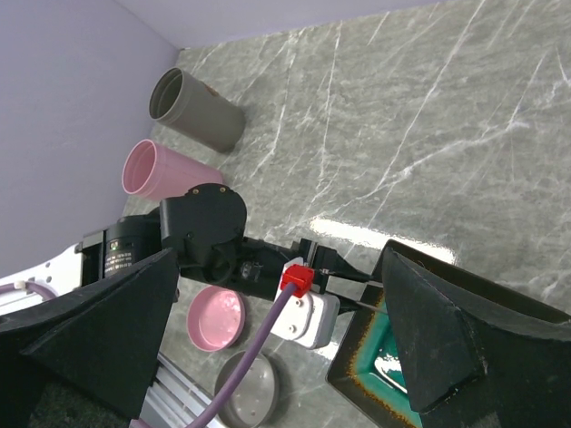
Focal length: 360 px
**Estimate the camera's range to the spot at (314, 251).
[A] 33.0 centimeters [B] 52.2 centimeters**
A

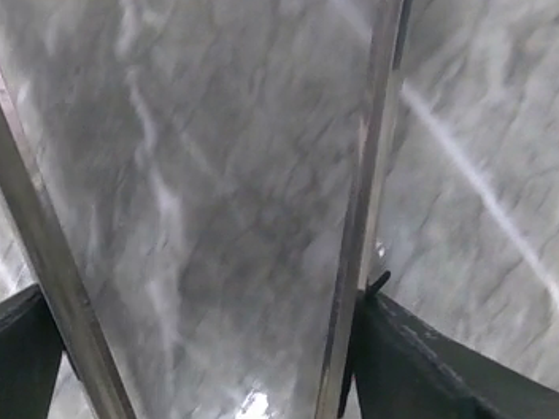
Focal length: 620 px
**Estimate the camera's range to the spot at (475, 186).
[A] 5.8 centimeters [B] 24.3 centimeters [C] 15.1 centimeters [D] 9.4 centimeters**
C

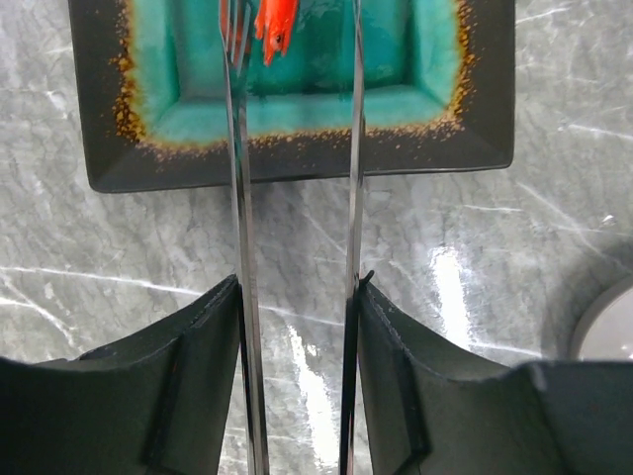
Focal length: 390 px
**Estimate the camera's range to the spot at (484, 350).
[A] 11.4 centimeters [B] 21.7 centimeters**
B

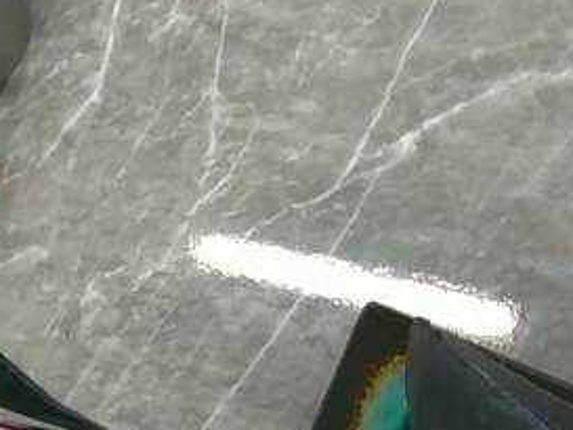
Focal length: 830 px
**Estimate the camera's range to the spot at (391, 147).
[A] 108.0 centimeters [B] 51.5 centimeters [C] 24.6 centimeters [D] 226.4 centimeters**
B

